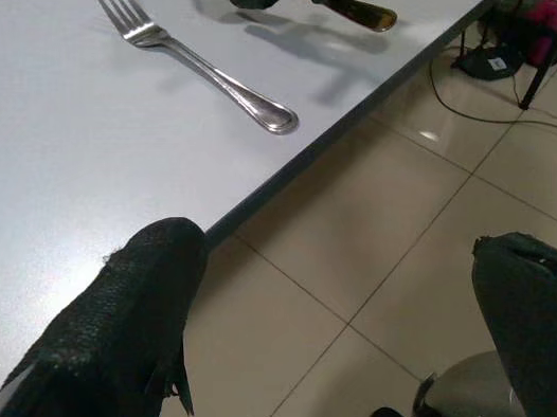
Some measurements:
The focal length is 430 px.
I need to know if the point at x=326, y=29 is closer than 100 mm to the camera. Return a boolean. false
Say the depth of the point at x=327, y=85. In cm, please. 25.7 cm
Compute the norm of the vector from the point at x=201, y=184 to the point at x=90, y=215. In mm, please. 55 mm
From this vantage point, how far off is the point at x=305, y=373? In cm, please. 83.2 cm
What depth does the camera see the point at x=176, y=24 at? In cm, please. 29.2 cm
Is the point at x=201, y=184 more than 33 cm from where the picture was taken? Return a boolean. false
